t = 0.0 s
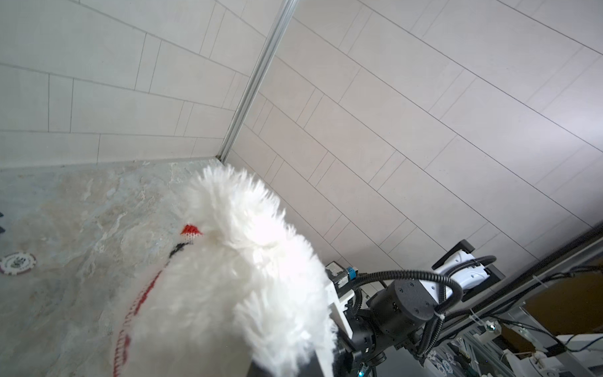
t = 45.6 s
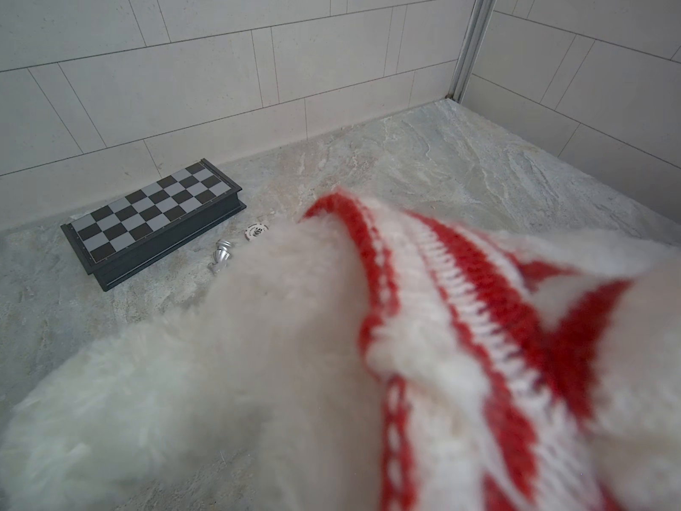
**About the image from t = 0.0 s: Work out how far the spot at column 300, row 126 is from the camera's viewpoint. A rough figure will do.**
840 millimetres

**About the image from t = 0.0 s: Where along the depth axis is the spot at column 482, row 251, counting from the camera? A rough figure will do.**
682 millimetres

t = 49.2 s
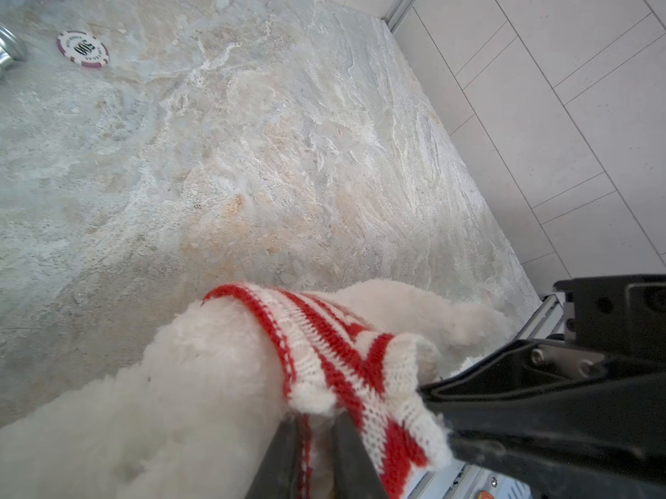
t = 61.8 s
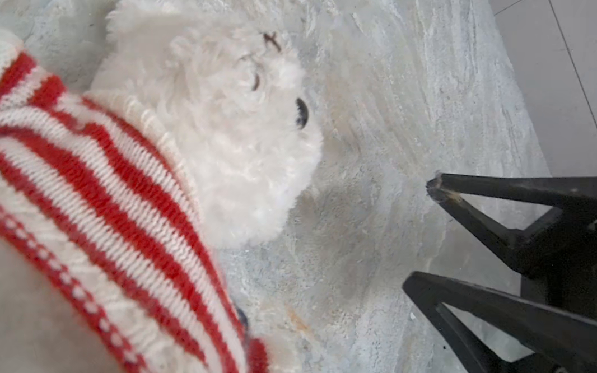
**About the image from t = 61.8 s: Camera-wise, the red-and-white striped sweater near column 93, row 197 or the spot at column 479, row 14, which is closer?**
the red-and-white striped sweater near column 93, row 197

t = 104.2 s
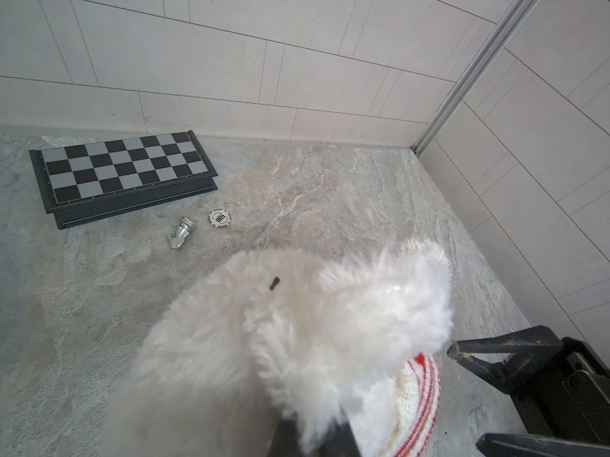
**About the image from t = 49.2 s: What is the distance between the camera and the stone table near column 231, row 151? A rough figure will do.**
323 millimetres

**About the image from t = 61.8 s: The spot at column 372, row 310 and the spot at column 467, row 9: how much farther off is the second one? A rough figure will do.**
274 millimetres

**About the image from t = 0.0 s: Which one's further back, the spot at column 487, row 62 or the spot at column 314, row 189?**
the spot at column 314, row 189

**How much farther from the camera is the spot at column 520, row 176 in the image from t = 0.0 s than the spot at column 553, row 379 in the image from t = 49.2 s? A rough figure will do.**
518 millimetres

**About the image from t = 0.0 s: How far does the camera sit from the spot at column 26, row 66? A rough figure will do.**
379 millimetres

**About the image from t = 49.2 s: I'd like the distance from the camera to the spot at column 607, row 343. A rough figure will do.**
117 millimetres

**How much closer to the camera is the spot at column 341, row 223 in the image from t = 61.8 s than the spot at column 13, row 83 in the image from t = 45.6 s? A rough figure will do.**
62 millimetres

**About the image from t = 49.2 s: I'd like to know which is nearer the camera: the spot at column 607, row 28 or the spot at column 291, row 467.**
the spot at column 291, row 467

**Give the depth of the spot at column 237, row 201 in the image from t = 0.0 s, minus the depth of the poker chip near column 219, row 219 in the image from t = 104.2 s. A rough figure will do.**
-401 millimetres

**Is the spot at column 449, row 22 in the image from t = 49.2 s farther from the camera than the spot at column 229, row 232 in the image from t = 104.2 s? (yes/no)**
yes

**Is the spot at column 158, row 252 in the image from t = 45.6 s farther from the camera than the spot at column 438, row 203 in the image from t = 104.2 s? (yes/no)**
no

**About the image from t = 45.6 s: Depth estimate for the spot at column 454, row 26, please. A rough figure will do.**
739 millimetres

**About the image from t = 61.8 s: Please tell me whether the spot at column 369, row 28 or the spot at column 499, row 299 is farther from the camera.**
the spot at column 369, row 28

